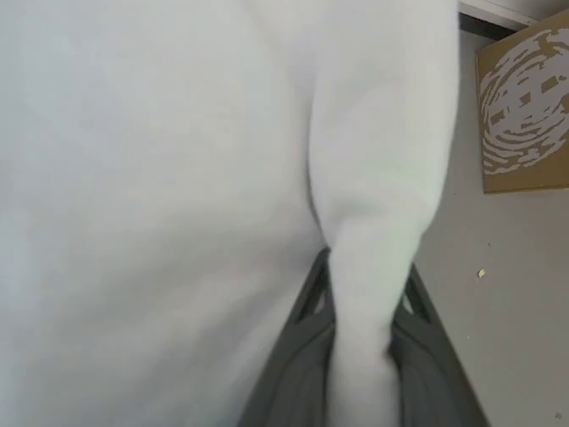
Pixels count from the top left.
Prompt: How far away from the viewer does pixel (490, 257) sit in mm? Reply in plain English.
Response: 639 mm or so.

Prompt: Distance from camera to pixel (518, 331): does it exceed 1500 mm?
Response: nope

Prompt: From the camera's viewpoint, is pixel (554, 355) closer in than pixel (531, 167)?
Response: nope

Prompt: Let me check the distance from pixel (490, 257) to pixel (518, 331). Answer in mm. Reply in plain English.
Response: Just about 143 mm.

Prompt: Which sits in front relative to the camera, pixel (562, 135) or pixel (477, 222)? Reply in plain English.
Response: Pixel (562, 135) is in front.

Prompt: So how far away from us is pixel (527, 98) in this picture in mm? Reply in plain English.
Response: The camera is 570 mm from pixel (527, 98).

